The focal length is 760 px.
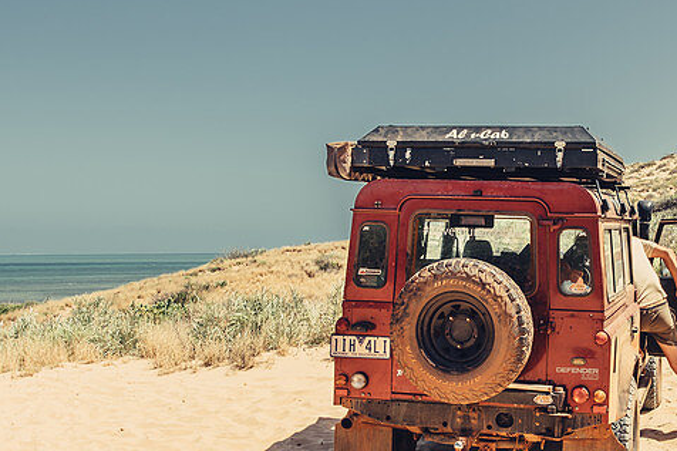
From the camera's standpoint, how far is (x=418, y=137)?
6.34 metres

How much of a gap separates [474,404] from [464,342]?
1.70 feet

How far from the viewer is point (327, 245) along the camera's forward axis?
133 feet

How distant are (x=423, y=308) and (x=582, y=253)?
4.05 feet

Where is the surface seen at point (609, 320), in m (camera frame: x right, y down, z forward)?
(1.99, 0.70, 5.30)

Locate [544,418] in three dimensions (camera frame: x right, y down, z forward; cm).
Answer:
(151, 143, 537)

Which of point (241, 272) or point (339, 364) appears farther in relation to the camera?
point (241, 272)

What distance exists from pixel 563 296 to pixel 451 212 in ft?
3.50

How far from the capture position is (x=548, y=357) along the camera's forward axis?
5.30m

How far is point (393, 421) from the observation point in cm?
580

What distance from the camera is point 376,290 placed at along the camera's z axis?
5907 millimetres

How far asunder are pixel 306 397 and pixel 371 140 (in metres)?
4.60

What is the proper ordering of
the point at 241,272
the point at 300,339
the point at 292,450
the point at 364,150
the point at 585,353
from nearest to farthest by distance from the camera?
1. the point at 585,353
2. the point at 364,150
3. the point at 292,450
4. the point at 300,339
5. the point at 241,272

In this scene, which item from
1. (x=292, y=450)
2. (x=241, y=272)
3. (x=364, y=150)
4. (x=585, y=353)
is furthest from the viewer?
(x=241, y=272)

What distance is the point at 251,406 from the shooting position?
9607mm

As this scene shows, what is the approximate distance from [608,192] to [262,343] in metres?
7.47

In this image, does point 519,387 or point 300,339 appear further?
point 300,339

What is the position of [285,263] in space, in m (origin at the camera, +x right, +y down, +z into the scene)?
(-2.01, 1.68, 33.21)

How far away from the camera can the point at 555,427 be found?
534cm

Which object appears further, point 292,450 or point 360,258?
point 292,450

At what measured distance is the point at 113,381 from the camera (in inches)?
452

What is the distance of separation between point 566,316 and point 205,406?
569cm

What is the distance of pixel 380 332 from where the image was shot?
5800 mm
